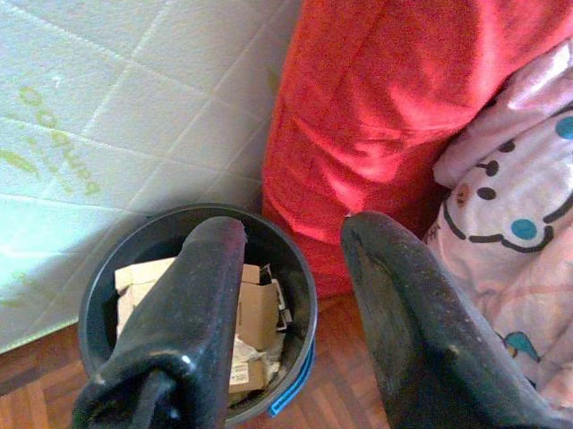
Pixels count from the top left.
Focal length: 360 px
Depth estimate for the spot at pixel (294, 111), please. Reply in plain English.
It's roughly 15.3 in from the lens.
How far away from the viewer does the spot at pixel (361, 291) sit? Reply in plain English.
Maybe 3.6 in.
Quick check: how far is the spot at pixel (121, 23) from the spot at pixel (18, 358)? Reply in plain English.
That's roughly 25.5 in.
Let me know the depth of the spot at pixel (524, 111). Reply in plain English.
16.7 in or so.
